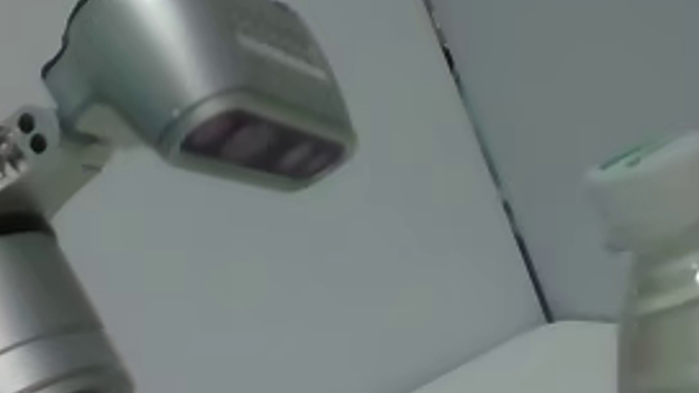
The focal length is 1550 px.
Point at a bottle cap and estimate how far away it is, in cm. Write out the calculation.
Location: (654, 188)
Edges: (640, 145), (676, 236)
Size in pixels = sqrt((676 - 640)^2 + (236 - 145)^2) = 98 px
Physical size ≈ 2.3 cm
Distance = focal length * physical size / size in pixels = 1550 * 2.3 / 98 = 36.4 cm
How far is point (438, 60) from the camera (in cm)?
96.3
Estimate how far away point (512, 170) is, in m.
0.953
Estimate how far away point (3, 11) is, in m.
0.859
